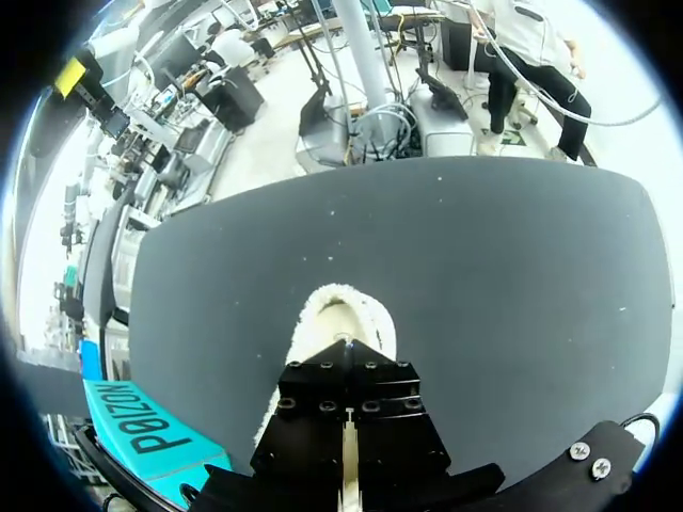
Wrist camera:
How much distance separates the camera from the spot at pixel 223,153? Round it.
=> The camera is 1.58 m from the spot at pixel 223,153.
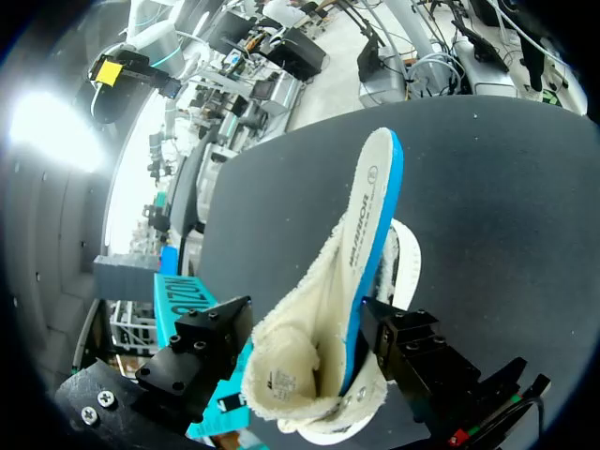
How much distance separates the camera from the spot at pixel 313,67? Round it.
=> The camera is 1.52 m from the spot at pixel 313,67.
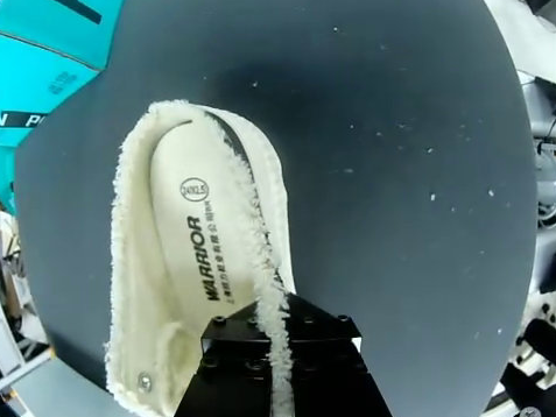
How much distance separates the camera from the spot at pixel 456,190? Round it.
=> The camera is 0.13 m from the spot at pixel 456,190.
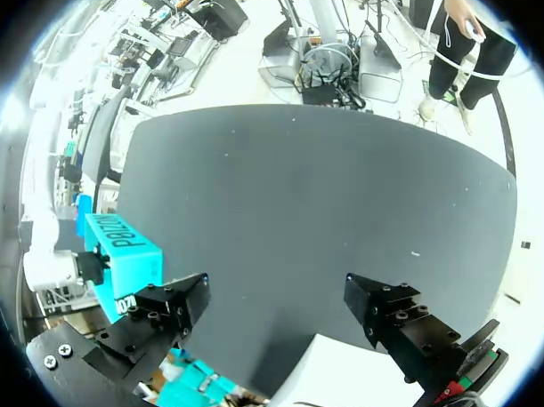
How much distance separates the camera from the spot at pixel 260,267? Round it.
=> The camera is 0.32 m from the spot at pixel 260,267.
